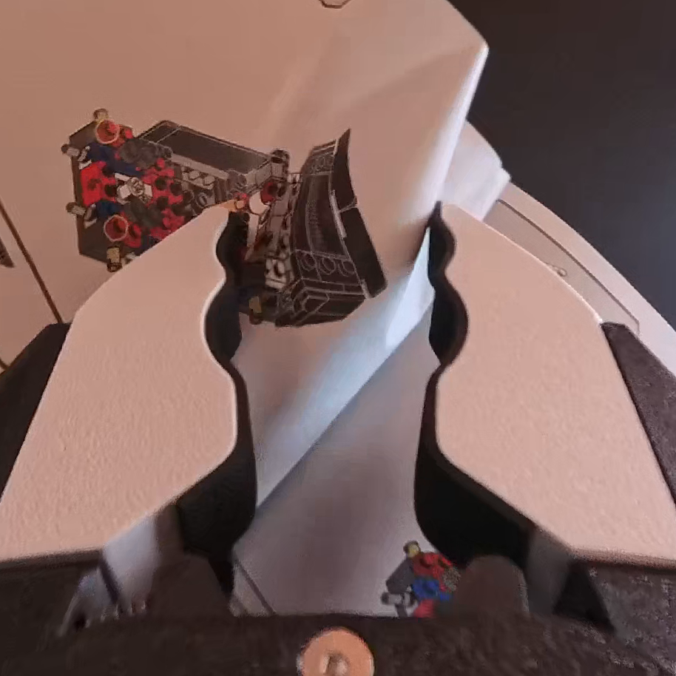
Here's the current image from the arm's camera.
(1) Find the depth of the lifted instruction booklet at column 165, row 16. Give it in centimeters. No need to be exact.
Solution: ~13 cm
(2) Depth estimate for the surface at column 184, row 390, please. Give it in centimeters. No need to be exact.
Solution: ~8 cm
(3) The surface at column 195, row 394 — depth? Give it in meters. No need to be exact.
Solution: ~0.08 m
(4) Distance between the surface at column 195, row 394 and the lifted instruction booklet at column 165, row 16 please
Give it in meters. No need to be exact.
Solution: ~0.10 m
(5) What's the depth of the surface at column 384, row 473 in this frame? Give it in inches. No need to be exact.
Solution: ~6 in
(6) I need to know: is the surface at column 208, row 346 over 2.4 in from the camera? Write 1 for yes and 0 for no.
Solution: 1
